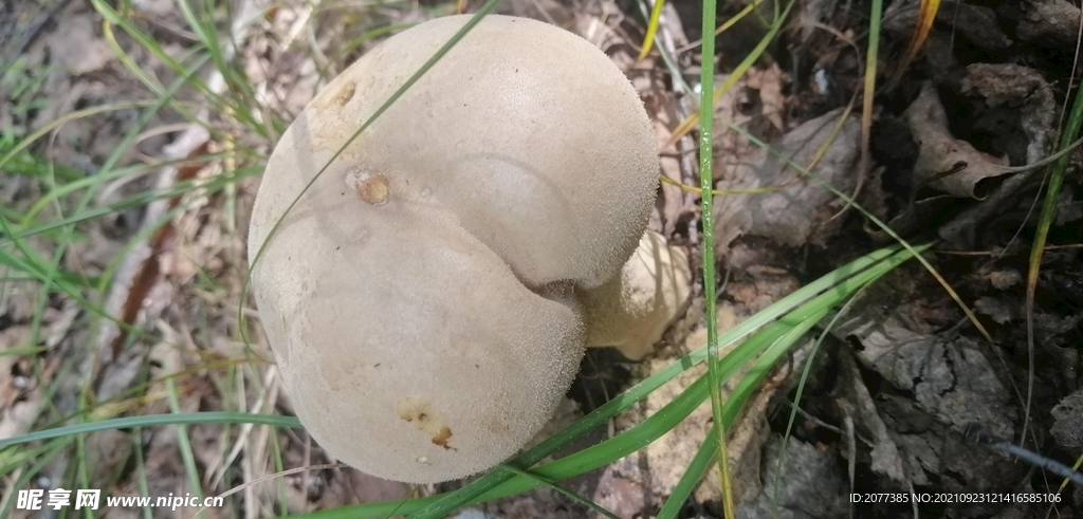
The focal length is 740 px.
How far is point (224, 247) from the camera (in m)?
0.245
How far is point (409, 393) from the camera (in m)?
0.127
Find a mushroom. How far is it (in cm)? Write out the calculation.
Position in the image: (446, 243)
Endpoints: (343, 458), (550, 29)
Size in pixels = √((550 - 343)² + (458 - 29)²) = 476 px
True size ≈ 8.7 cm
Depth = focal length × true size / size in pixels = 740 × 8.7 / 476 = 13.5 cm
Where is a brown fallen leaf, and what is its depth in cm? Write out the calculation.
Position in the image: (796, 189)
Endpoints: (716, 242), (860, 135)
Size in pixels = √((860 - 716)² + (242 - 135)²) = 179 px
True size ≈ 4.6 cm
Depth = focal length × true size / size in pixels = 740 × 4.6 / 179 = 19.0 cm
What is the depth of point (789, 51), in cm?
20.3
